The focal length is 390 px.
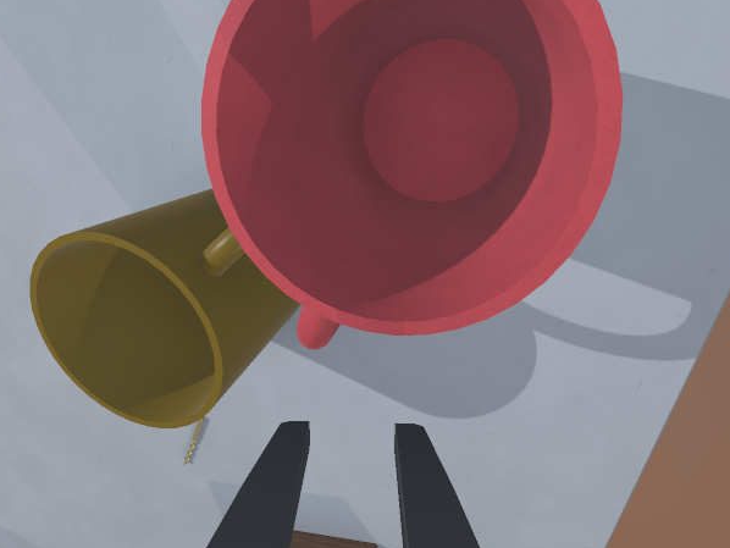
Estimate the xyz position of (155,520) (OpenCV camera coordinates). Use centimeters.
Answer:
(-18.1, 21.4, 33.7)

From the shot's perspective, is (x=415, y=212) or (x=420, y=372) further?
(x=420, y=372)

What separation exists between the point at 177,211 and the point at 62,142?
12.0cm

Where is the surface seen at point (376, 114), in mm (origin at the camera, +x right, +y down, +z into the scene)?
(5, -66, 160)

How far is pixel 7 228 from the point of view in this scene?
0.246m

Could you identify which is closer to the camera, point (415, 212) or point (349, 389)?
point (415, 212)

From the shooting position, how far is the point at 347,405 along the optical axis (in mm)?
231

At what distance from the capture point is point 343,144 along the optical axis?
139 millimetres

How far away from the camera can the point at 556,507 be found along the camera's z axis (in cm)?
22.1

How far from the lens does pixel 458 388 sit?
207mm

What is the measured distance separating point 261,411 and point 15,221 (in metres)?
0.197

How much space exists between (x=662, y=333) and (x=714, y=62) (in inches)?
4.12

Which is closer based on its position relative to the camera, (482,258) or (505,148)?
(482,258)

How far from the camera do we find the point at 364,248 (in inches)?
4.19

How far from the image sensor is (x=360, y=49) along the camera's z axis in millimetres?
113

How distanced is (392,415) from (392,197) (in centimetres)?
13.1

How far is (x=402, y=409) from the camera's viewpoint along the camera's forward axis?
8.74 inches
